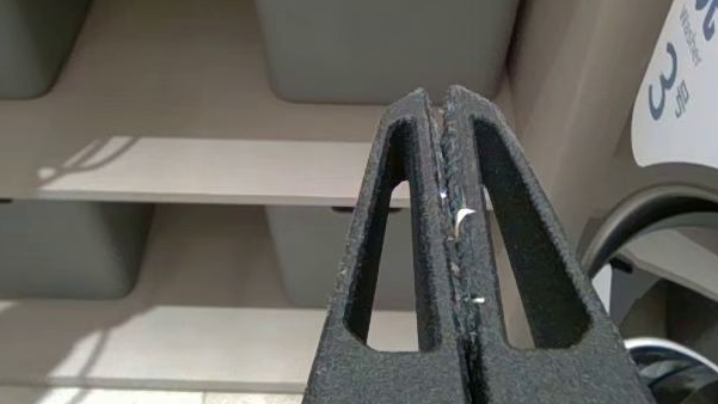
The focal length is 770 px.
please estimate depth for the spot at pixel (166, 347)
(in cm) No need to be exact. Digits only.
107
Tell me the distance between the camera and the spot at pixel (264, 179). (in cm) No need to be exact. Digits only.
73
am i right that the spot at pixel (218, 366) is further from camera than the spot at pixel (11, 191)
(Y/N)
Y
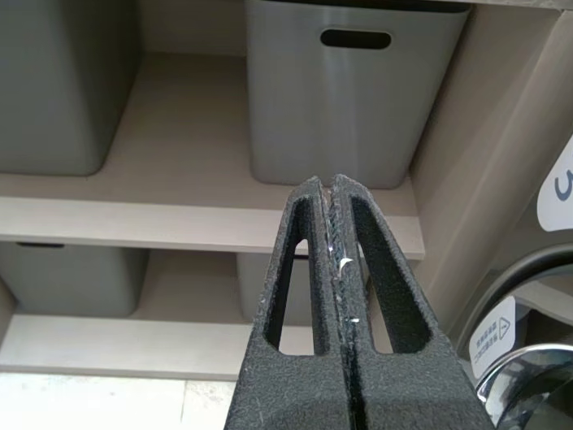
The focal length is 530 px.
please estimate depth for the spot at pixel (213, 375)
(in cm) No need to be exact. Digits only.
102
Tell me the distance between the camera and the spot at pixel (439, 210). (in cm) No need to be exact. Digits only.
68
am i right that the spot at pixel (306, 36) is further from camera than the spot at pixel (245, 280)
(Y/N)
N
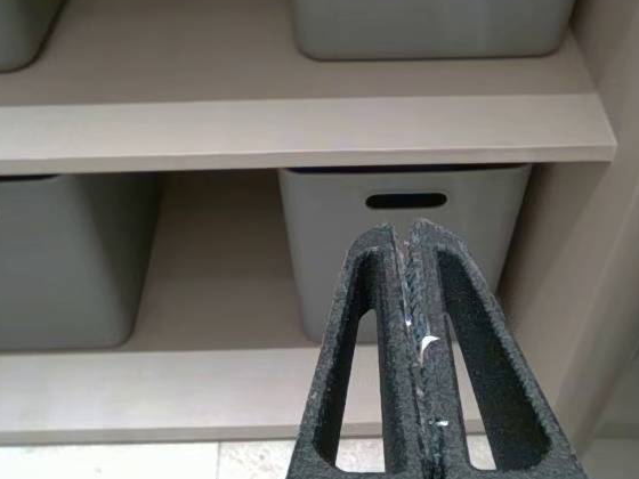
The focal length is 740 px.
please estimate depth for the spot at pixel (224, 176)
(in cm) No need to be exact. Digits only.
113
Tell me the distance between the camera and the spot at pixel (39, 443). (in cm) No need to be exact. Digits only.
88
